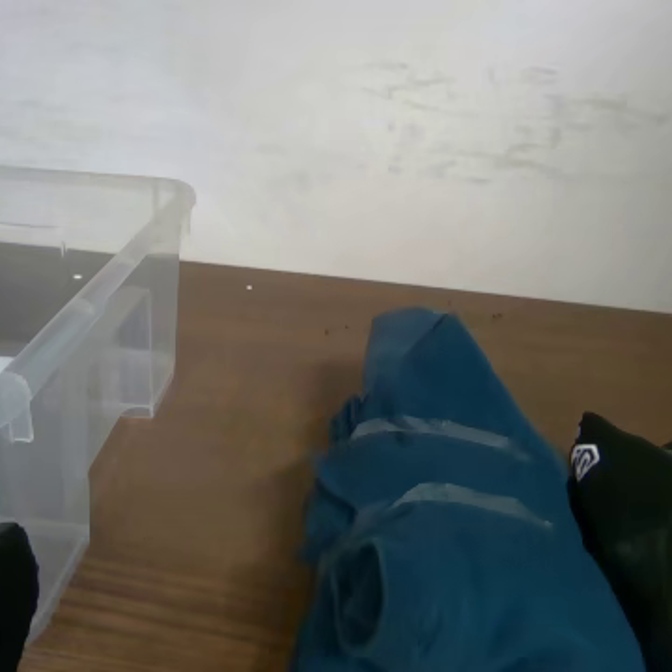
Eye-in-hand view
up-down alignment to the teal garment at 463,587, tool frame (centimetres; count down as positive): +8.8
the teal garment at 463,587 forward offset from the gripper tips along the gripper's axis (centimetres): 7.6
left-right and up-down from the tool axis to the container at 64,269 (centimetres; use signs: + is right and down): -18.8, +6.7
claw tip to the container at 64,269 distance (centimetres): 39.4
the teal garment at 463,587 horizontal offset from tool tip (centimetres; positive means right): +4.6
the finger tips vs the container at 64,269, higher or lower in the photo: lower
